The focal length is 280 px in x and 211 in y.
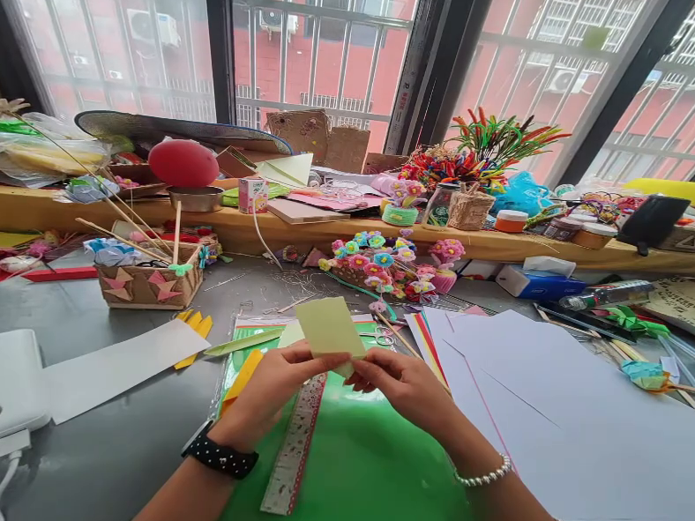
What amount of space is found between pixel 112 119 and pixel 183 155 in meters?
0.466

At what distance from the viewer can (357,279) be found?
54.8cm

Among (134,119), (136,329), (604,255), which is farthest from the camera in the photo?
(134,119)

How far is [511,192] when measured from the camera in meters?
0.742

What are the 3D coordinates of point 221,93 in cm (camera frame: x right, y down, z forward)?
(-42.6, -75.3, 91.2)

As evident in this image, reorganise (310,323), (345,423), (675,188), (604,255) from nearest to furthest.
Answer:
1. (310,323)
2. (345,423)
3. (604,255)
4. (675,188)

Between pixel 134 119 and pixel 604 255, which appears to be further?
pixel 134 119

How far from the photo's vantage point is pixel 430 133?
1.001m

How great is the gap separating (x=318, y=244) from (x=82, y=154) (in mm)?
648

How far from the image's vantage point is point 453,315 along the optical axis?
484 mm

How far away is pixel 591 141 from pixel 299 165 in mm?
1134

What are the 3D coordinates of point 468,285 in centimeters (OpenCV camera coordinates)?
(28.5, 7.6, 66.0)

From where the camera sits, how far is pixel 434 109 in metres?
0.955

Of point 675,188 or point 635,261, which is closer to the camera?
point 635,261

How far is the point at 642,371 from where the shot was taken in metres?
0.395

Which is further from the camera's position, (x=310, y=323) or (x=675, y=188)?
(x=675, y=188)

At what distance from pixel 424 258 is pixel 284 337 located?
0.394 metres

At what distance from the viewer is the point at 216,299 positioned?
1.491ft

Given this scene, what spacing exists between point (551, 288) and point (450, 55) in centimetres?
99.9

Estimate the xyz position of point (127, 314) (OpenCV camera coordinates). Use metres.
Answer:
(-0.305, 0.100, 0.395)

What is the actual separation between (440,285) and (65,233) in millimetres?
799

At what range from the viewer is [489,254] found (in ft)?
1.994

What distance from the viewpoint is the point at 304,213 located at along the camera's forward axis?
0.548 meters
